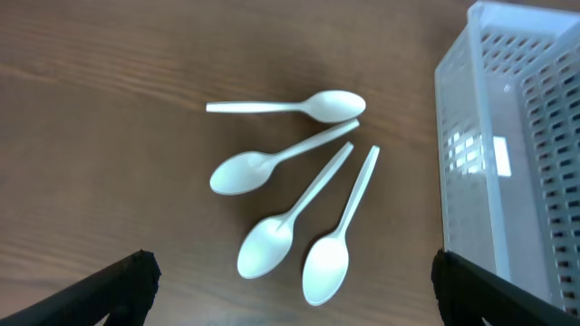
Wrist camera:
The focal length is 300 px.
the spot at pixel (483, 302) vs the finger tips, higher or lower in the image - lower
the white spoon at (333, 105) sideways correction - right 44 millimeters
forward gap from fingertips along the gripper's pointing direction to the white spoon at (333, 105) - 242 millimeters
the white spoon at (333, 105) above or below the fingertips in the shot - above
